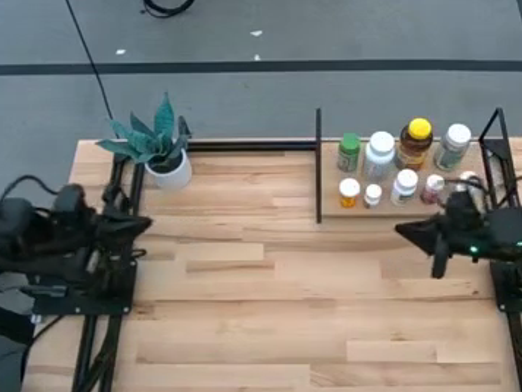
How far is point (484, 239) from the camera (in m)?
0.753
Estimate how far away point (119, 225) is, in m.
0.725
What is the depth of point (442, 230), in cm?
80.9
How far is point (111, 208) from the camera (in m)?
0.743
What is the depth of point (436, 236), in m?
0.774
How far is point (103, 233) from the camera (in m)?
0.710
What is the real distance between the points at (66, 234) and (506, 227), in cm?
66.1
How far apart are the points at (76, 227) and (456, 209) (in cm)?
58.6
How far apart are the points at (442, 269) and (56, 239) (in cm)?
60.7
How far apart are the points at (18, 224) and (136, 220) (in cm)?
16.3
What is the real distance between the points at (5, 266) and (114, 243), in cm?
34.2
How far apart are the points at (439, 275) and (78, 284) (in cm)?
66.6
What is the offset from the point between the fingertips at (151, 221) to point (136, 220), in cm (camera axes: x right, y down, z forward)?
-2.4, -0.2, 0.1
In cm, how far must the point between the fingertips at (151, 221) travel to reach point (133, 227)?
2.7
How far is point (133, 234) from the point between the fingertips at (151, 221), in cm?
3.5
